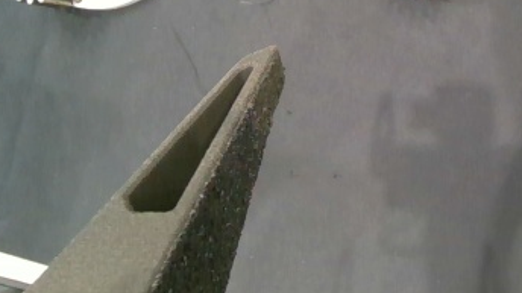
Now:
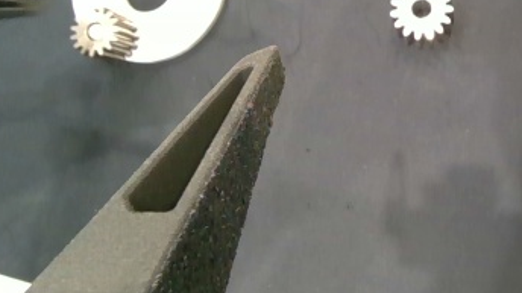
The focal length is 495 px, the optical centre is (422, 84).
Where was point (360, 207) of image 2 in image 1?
[349, 176]
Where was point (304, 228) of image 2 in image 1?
[287, 198]
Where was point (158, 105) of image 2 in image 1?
[117, 59]
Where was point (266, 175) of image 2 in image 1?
hidden
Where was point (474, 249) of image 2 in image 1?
[473, 223]
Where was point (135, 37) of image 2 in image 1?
out of view
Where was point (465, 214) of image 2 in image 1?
[464, 186]
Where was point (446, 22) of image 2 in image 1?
out of view
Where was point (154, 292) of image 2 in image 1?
on the gripper
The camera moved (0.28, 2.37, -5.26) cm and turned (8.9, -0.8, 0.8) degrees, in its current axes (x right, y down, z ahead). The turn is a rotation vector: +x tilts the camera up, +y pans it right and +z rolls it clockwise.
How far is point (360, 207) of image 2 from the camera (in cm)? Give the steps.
Match in image 1: (349, 176)
Lens distortion: small
Without the rotation = (349, 176) rotated by (-8.9, 0.8, -0.8) degrees = (355, 259)
Parallax in y = 259 - 207 = 52 px
Pixels from centre = 259 - 84 = 175 px
Depth = (focal length · move down - pixels from centre · move ahead) / parallax = (495 · 2.37 - 175 · (-5.26)) / 52 = (1173.15 - (-920.5)) / 52 = 2093.65 / 52 = 40.3 cm
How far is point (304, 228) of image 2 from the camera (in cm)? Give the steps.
Match in image 1: (287, 198)
Lens distortion: small
Without the rotation = (287, 198) rotated by (-8.9, 0.8, -0.8) degrees = (290, 284)
Parallax in y = 284 - 228 = 56 px
Pixels from centre = 284 - 84 = 200 px
Depth = (focal length · move down - pixels from centre · move ahead) / parallax = (495 · 2.37 - 200 · (-5.26)) / 56 = (1173.15 - (-1052)) / 56 = 2225.15 / 56 = 39.7 cm
